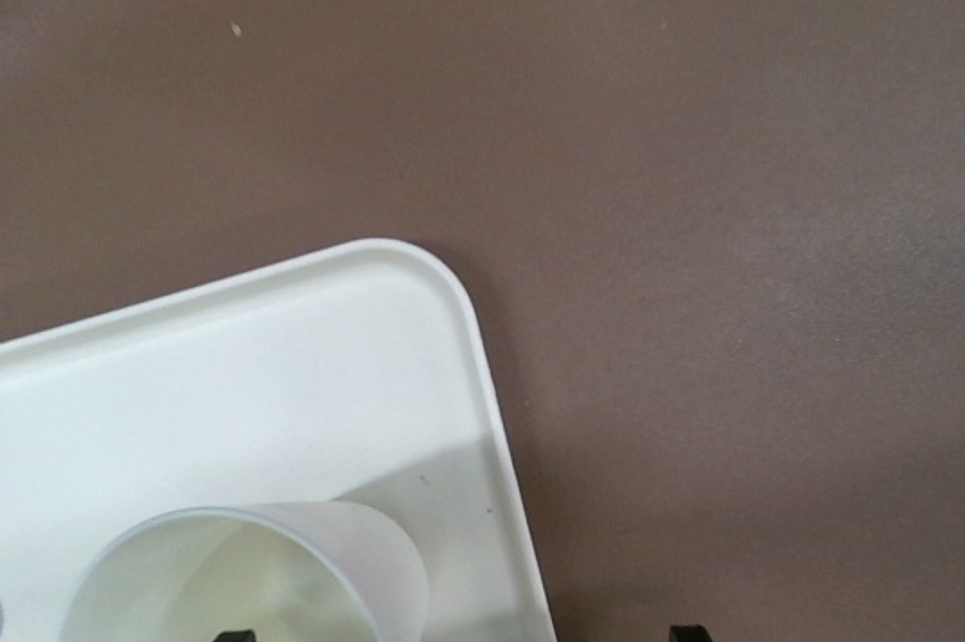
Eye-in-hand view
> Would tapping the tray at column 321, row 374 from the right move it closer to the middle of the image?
no
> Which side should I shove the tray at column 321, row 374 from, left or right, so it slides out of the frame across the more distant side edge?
left
